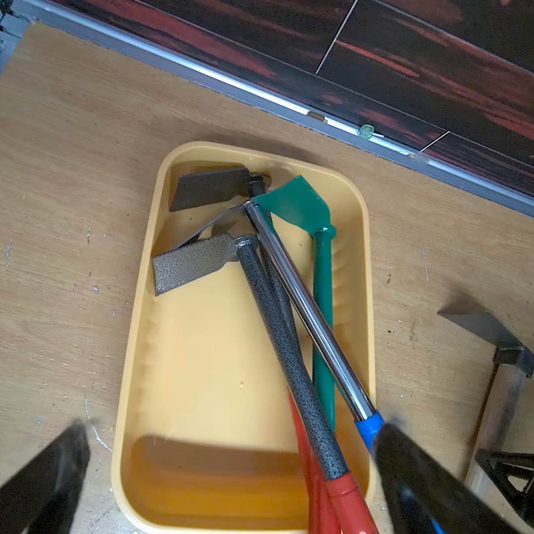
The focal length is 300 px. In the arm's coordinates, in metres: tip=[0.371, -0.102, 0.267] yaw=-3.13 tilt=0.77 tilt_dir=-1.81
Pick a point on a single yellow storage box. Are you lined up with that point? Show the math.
Single yellow storage box: at (204, 370)
Where the gripper would land if lowered straight down: (171, 381)
Error right in the image ~ 0.036 m
Error up in the image ~ 0.011 m
Image right, in the arm's axes = (cos(yaw), sin(yaw)) = (cos(-3.13), sin(-3.13)) = (-1.000, -0.012)
Image up, in the arm's axes = (-sin(yaw), cos(yaw)) = (0.012, -1.000)
Move = error right * image right + error up * image up = 0.036 * (-1.000, -0.012) + 0.011 * (0.012, -1.000) = (-0.036, -0.011) m
New position = tip + move = (0.371, -0.102) + (-0.036, -0.011) = (0.335, -0.113) m
Distance to move = sqrt((-0.036)**2 + (-0.011)**2) = 0.038 m
Lined up (within 0.02 m)? 0.038 >= 0.02, so no
